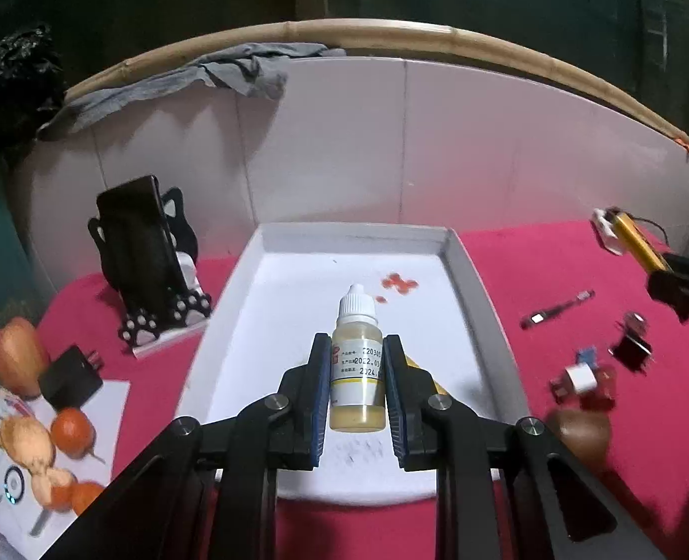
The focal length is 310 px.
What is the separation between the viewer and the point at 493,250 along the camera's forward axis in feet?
1.349

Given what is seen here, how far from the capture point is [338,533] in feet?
0.504

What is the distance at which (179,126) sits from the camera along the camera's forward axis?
0.287m

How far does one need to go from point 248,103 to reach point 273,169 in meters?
0.087

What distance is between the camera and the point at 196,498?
0.168 ft

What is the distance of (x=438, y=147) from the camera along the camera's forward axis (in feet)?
1.200

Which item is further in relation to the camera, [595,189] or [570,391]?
[595,189]

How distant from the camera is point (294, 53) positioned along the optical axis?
27.7 centimetres

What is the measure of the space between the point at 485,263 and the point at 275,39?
1.285 ft

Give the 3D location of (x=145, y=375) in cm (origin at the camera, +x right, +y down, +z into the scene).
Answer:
(-19.5, 9.4, 24.6)

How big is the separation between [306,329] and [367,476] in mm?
155

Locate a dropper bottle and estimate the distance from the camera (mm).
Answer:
(358, 370), 104 mm

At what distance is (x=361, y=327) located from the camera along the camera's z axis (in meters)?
0.115

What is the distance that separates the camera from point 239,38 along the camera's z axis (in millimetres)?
261

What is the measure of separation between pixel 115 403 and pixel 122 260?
14.3 cm

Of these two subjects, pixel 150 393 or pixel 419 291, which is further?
pixel 419 291

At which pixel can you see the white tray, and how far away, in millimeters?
(484,305), 278 millimeters

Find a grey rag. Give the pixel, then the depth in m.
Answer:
(239, 72), 0.264 m

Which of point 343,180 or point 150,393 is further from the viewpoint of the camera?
point 343,180

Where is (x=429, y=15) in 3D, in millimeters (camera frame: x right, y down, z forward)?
(154, -492, 399)
